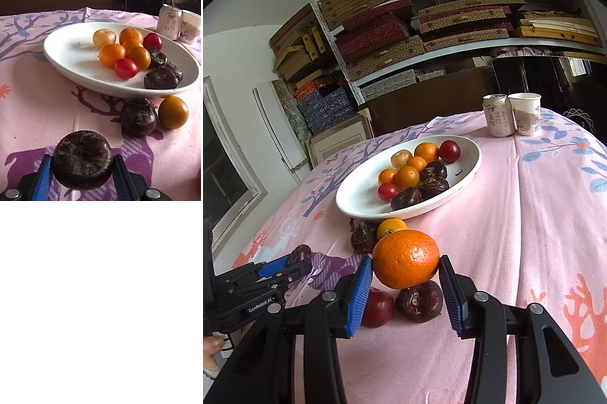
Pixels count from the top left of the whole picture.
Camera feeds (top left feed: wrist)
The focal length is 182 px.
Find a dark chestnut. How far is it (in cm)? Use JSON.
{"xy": [83, 160], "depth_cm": 11.1}
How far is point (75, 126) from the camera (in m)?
0.193
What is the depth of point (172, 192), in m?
0.140
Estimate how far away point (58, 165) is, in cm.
11.1
